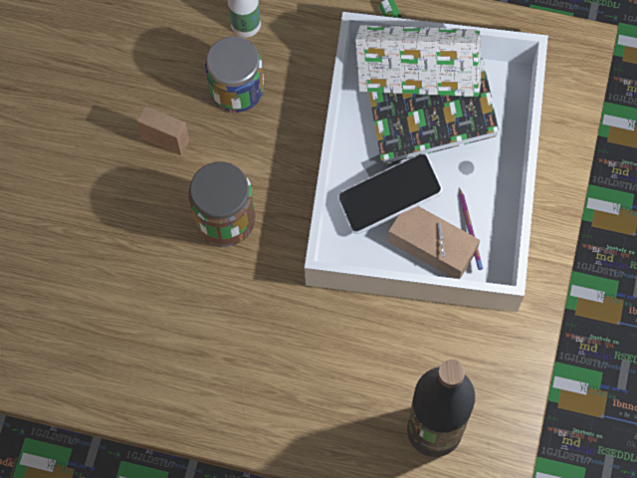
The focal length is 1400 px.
Tell me how far into the scene the spot at (350,33) sits, measured from the camera. [feet]
About 6.9 ft.
How far does the bottle seen at (440,409) lie from the point of view of this shot (feet)?
About 5.6 ft.
What is the distance between the camera and the spot at (528,97) (feet)?
About 6.8 ft.
what is distance between the spot at (480,242) and the phone seen at (390,193)
[feet]
About 0.5 ft.
Range to the phone seen at (390,193) (feet)?
About 6.5 ft.
